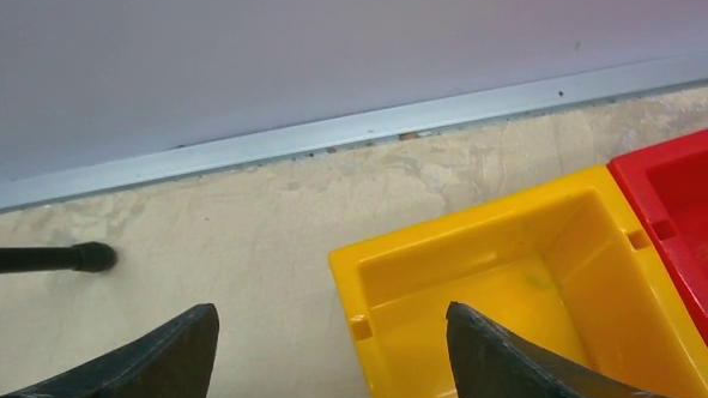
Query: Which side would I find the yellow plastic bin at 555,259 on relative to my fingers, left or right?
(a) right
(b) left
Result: a
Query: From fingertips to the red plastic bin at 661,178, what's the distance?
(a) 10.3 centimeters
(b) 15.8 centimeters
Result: b
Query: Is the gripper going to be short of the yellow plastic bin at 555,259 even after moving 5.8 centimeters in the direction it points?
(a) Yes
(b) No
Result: a
